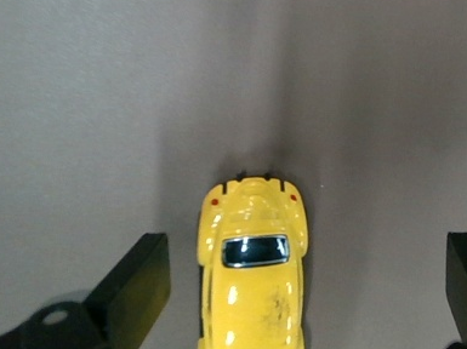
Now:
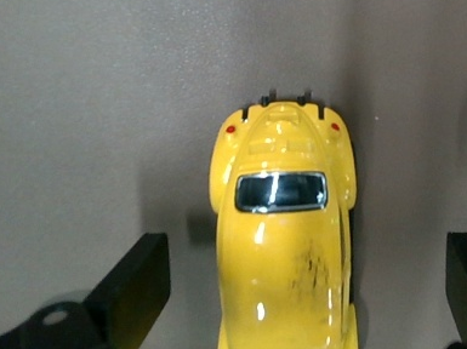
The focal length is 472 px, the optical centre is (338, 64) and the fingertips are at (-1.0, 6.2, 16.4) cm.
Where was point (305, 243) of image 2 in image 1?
[273, 289]
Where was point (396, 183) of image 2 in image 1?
[336, 236]
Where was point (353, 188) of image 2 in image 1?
[306, 244]
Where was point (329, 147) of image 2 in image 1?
[288, 213]
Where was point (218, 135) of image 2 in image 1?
[204, 206]
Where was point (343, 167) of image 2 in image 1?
[299, 229]
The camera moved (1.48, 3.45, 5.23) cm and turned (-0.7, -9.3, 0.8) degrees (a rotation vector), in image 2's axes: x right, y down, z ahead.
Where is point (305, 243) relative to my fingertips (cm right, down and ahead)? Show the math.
In image 1: (273, 289)
Lens distortion: small
Without the rotation = (273, 289) rotated by (0.7, 9.3, -0.8) degrees = (353, 280)
Shift in x = 353 − 305 = 48 px
Pixels from centre = 353 − 338 = 15 px
Depth = (focal length × move right − pixels from centre × move ahead) ÷ shift = (472 × 1.48 − 15 × 5.23) ÷ 48 = (698.56 − 78.45) ÷ 48 = 620.11 ÷ 48 = 12.9 cm
Right of the camera = (x − centre x) × depth ÷ focal length = (305 − 338) × 12.9 ÷ 472 = -0.9 cm
Down from the camera = (y − centre y) × depth ÷ focal length = (243 − 64) × 12.9 ÷ 472 = 4.9 cm
Offset = (right, down, depth) − fingertips = (-0.9, 4.9, 12.9) − (-1.0, 6.2, 16.4) = (0.1, -1.3, -3.5) cm
Between the fingers? maybe
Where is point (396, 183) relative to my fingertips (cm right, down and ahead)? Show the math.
In image 1: (336, 236)
Lens distortion: small
Without the rotation = (336, 236) rotated by (0.7, 9.3, -0.8) degrees = (415, 231)
Shift in y = 231 − 183 = 48 px
Pixels from centre = 231 − 64 = 167 px
Depth = (focal length × move down − pixels from centre × move ahead) ÷ shift = (472 × 3.45 − 167 × 5.23) ÷ 48 = (1628.4 − 873.41) ÷ 48 = 754.99 ÷ 48 = 15.7 cm
Right of the camera = (x − centre x) × depth ÷ focal length = (396 − 338) × 15.7 ÷ 472 = 1.9 cm
Down from the camera = (y − centre y) × depth ÷ focal length = (183 − 64) × 15.7 ÷ 472 = 4.0 cm
Offset = (right, down, depth) − fingertips = (1.9, 4.0, 15.7) − (-1.0, 6.2, 16.4) = (2.9, -2.2, -0.7) cm
Between the fingers? no
